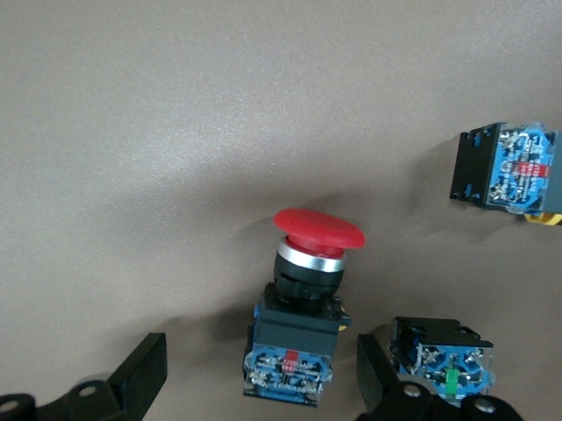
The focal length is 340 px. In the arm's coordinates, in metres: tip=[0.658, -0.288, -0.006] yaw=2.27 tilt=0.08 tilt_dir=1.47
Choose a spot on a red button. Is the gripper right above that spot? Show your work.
Red button: pixel (303, 324)
Going straight down, the gripper lands at: (262, 342)
Offset right in the image ≈ 0.017 m
Offset up in the image ≈ 0.021 m
Image right, in the arm's axes = (cos(yaw), sin(yaw)) = (cos(2.27), sin(2.27)) = (-0.644, 0.765)
Image up, in the arm's axes = (-sin(yaw), cos(yaw)) = (-0.765, -0.644)
Move = offset right × image right + offset up × image up = 0.017 × (-0.644, 0.765) + 0.021 × (-0.765, -0.644) = (-0.027, -0.001) m
Target = tip + move = (0.658, -0.288) + (-0.027, -0.001) = (0.631, -0.289) m
Distance to move = √((-0.027)² + (-0.001)²) = 0.027 m
Lined up (within 0.02 m)? 0.027 ≥ 0.02, so no
